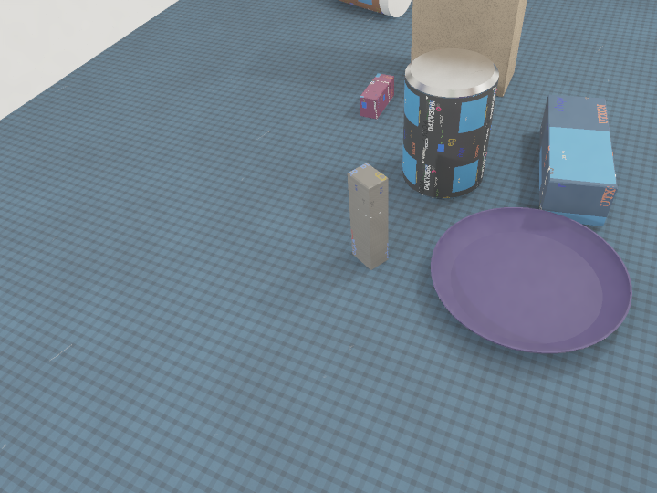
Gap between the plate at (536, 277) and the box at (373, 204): 35 millimeters
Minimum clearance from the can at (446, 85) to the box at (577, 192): 50 millimeters
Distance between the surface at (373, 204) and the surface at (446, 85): 113 millimeters
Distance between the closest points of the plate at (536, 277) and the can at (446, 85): 34 millimeters
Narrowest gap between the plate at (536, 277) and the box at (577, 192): 5 millimeters
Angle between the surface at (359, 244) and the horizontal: 90°
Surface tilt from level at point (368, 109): 90°
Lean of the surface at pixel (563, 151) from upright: 90°
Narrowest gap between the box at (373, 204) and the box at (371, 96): 186 millimeters
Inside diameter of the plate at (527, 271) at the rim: 140 millimeters
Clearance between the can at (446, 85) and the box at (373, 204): 74 millimeters
